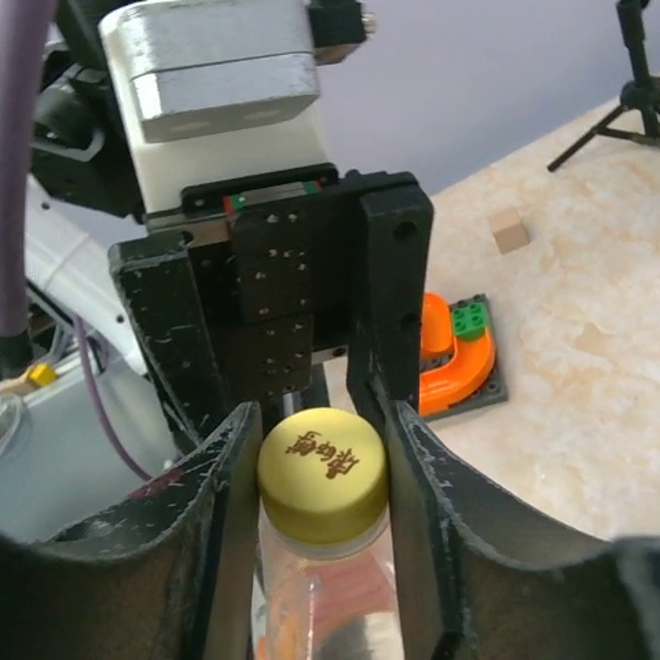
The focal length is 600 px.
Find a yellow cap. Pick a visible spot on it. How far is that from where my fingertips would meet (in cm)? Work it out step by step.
Where the fingertips would meet: pixel (326, 416), depth ~ 14.9 cm
Yellow cap: pixel (323, 457), depth ~ 12.8 cm
Ahead = object depth - fingertip depth = 12.8 - 14.9 = -2.1 cm
Right of the fingertips ~ 0.0 cm
Down from the fingertips ~ 0.6 cm
Total distance = sqrt(ahead**2 + right**2 + down**2) = sqrt((-2.1)**2 + 0.0**2 + 0.6**2) = 2.2 cm
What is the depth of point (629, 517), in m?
0.390
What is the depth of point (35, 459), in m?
0.795
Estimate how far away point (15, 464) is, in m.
0.811
